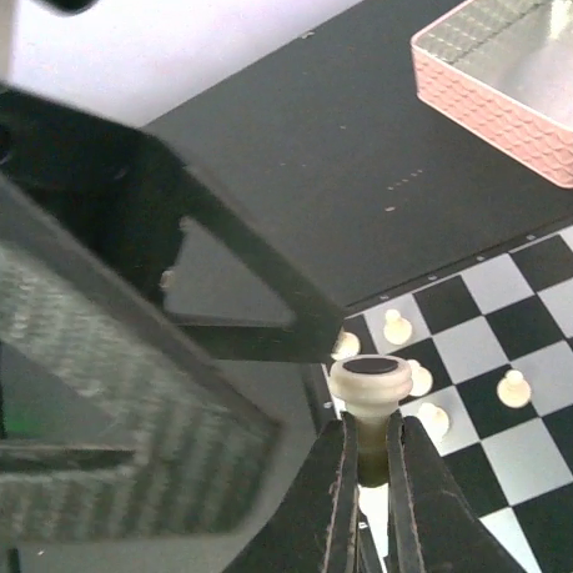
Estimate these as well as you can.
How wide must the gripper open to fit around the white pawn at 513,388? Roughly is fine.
Close to 16 mm.
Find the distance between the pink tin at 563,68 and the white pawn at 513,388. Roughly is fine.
approx 286 mm
